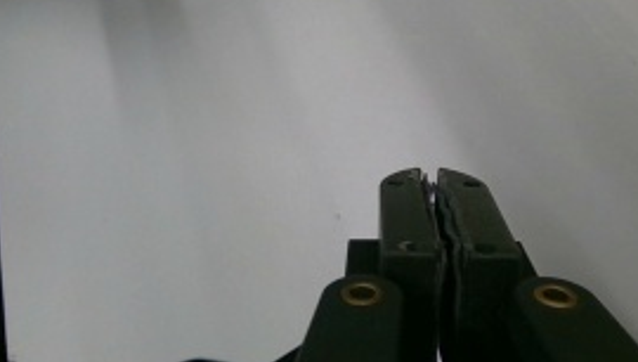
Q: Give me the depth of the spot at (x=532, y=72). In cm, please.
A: Approximately 19.2 centimeters.
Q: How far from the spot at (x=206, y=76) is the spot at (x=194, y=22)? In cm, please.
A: Just about 3.6 centimeters.
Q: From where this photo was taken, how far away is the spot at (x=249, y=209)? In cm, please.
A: About 20.4 centimeters.
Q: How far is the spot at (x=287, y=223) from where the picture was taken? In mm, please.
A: 196 millimeters.
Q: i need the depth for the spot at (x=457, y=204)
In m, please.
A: 0.089 meters or so.
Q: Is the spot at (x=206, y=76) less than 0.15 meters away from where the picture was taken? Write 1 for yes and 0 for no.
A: 0
